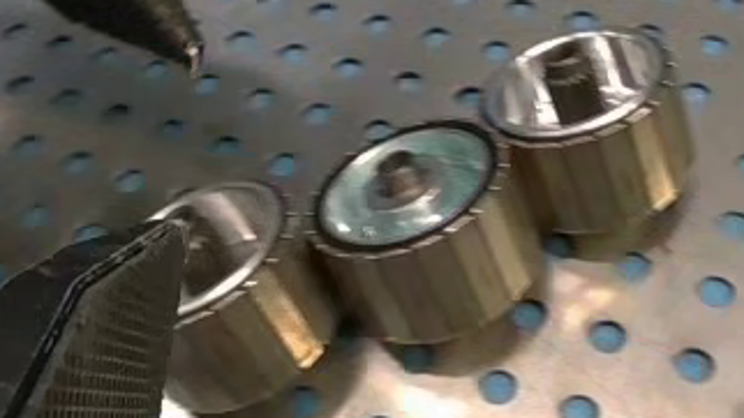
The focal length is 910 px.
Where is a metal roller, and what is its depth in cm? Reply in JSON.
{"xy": [421, 222], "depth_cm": 14.6}
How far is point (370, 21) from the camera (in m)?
0.22
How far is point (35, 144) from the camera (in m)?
0.21
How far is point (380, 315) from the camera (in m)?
0.15
